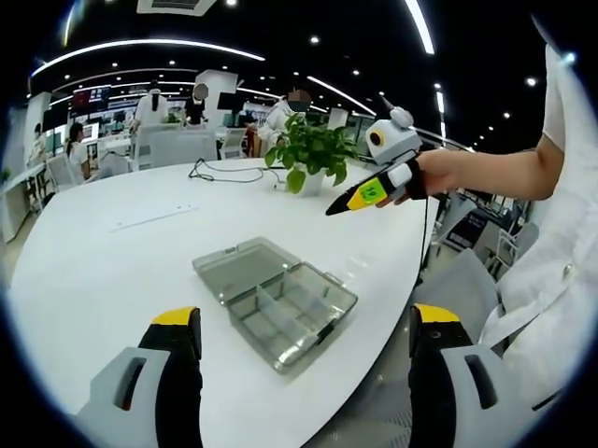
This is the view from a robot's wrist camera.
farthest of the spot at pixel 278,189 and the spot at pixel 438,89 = The spot at pixel 438,89.
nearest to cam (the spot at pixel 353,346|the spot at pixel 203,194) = The spot at pixel 353,346.
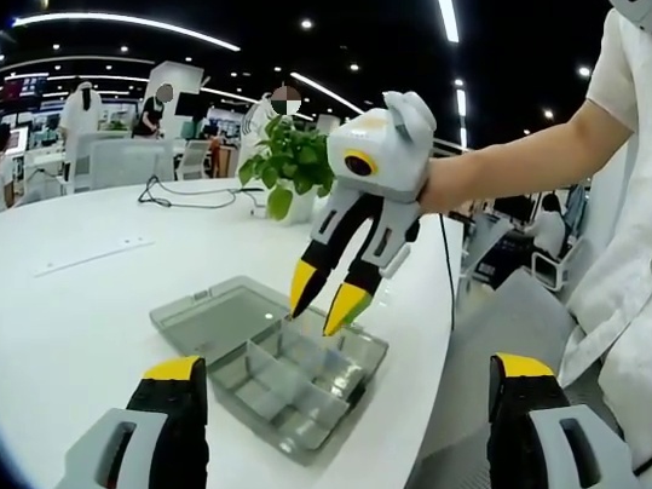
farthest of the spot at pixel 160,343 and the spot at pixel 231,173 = The spot at pixel 231,173.
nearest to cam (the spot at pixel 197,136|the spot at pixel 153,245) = The spot at pixel 153,245.
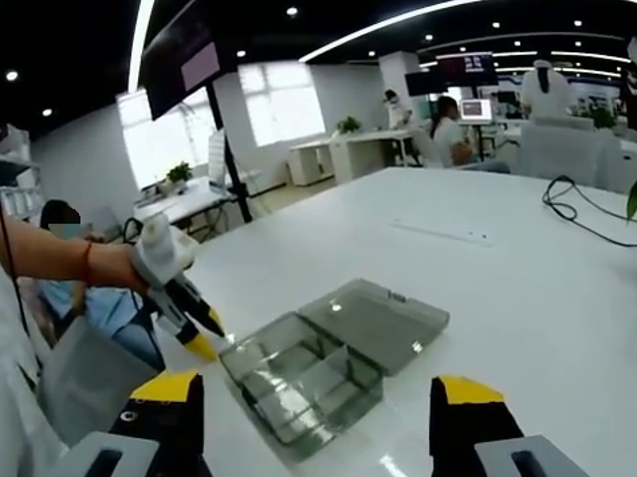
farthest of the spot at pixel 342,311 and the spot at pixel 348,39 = The spot at pixel 348,39.
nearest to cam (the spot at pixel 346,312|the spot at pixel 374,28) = The spot at pixel 346,312.
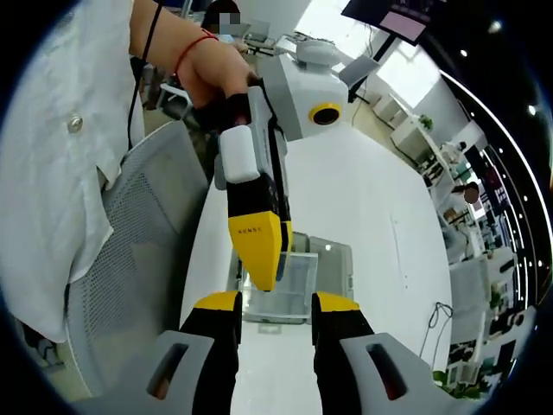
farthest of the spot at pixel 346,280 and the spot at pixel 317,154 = The spot at pixel 317,154.
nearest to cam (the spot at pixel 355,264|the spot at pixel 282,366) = The spot at pixel 282,366.
